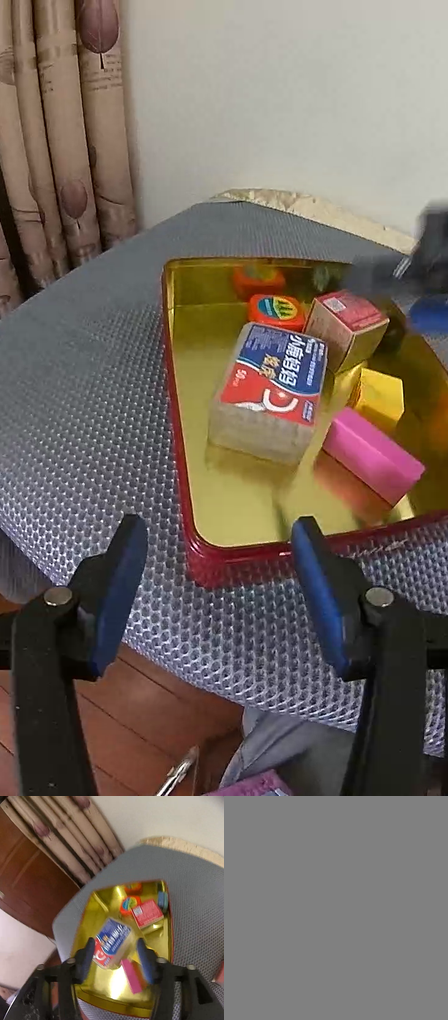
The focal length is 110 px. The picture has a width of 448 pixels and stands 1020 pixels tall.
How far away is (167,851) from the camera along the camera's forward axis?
12.69 inches

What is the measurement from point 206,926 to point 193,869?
0.177m

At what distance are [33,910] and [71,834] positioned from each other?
0.595 meters

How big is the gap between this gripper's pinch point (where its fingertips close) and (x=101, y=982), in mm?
132

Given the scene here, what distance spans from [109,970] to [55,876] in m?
0.708

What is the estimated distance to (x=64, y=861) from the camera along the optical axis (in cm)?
52.9

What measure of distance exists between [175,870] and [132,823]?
1.268 feet

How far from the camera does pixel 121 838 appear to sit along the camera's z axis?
0.590m

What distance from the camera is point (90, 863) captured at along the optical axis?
613mm

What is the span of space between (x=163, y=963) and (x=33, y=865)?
803 mm

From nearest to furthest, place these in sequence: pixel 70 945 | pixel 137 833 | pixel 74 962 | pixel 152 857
pixel 74 962
pixel 70 945
pixel 152 857
pixel 137 833

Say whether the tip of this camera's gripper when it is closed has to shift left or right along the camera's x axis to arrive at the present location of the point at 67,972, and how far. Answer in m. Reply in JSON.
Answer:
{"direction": "left", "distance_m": 0.038}

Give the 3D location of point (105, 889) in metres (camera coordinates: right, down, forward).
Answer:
(-0.017, -0.046, 0.261)

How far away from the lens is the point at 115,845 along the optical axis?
61.5cm

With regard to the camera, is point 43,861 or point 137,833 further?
point 43,861

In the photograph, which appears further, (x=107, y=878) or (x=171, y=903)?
(x=107, y=878)

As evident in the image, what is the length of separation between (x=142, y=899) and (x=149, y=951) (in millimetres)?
179

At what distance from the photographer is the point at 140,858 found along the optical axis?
36.9 cm

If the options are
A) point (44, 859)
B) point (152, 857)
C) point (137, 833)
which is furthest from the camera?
point (44, 859)

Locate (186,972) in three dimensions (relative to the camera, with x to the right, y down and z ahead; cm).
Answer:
(5.3, 4.6, 5.1)

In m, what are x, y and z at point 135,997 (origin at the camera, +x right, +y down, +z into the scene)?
(0.040, 0.162, 0.138)

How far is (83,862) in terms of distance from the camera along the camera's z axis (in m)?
0.607

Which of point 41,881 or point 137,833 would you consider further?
point 41,881

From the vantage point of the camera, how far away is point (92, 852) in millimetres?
590

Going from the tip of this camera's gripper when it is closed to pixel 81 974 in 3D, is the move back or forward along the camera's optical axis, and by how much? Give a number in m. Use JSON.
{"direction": "back", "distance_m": 0.062}

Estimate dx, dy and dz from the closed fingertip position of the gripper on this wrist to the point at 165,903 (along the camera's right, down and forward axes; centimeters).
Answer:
(9.7, -5.1, 5.7)

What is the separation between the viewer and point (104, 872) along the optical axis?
16.75 inches
